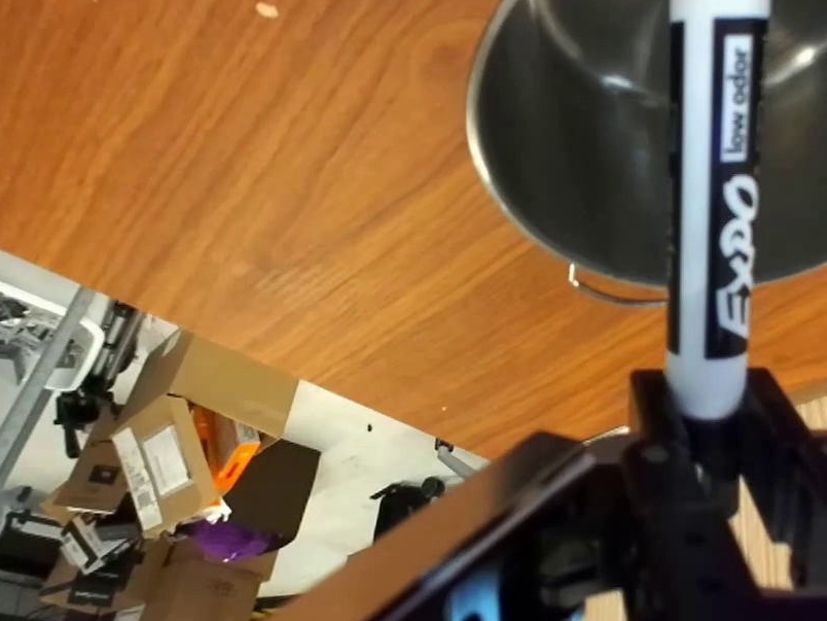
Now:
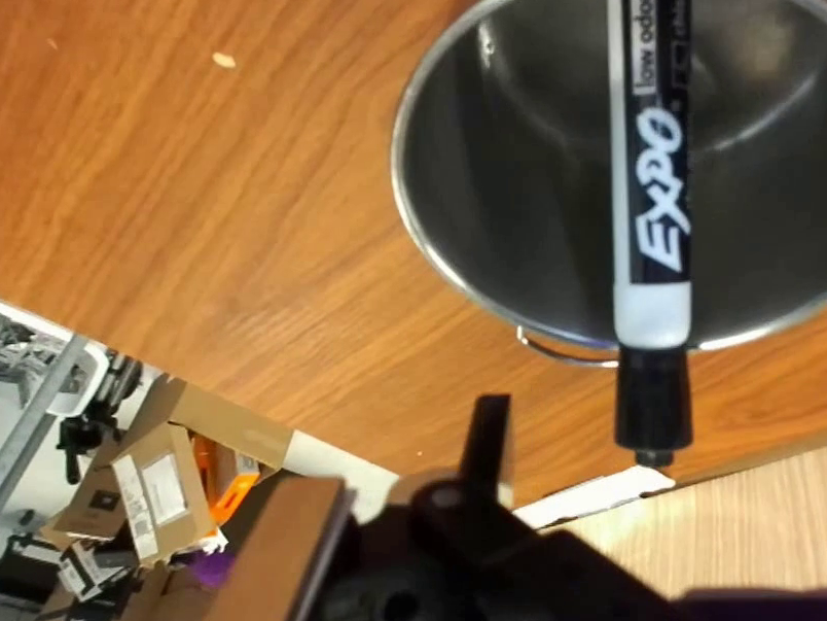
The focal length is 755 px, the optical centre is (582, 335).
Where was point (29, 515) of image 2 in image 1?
[26, 492]
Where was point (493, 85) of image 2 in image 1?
[541, 31]
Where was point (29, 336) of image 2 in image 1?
[22, 311]
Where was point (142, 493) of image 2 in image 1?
[143, 465]
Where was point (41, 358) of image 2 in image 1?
[35, 334]
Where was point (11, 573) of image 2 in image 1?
[11, 549]
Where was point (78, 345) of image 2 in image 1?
[74, 319]
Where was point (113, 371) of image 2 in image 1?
[108, 345]
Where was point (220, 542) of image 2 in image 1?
[224, 511]
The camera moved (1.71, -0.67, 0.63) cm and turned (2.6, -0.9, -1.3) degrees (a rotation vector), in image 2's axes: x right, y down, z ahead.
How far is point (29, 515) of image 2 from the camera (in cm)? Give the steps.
Match in image 1: (26, 492)
Lens distortion: small
Corrected for the turn = (26, 492) rotated by (-2.6, 0.9, 1.3) degrees = (35, 514)
Disparity in x = 35 - 29 = 6 px, too small to triangulate
Depth ≈ 280.0 cm
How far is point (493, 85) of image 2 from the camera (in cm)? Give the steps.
Match in image 1: (541, 31)
Lens distortion: small
Corrected for the turn = (541, 31) rotated by (-2.6, 0.9, 1.3) degrees = (560, 70)
Disparity in x = 560 - 493 = 67 px
Pixels from centre = 560 - 582 = -22 px
Depth = (focal length × move right - pixels from centre × move ahead) / disparity = (755 × 1.71 - (-22) × 0.63) / 67 = (1291.05 - (-13.86)) / 67 = 1304.91 / 67 = 19.5 cm
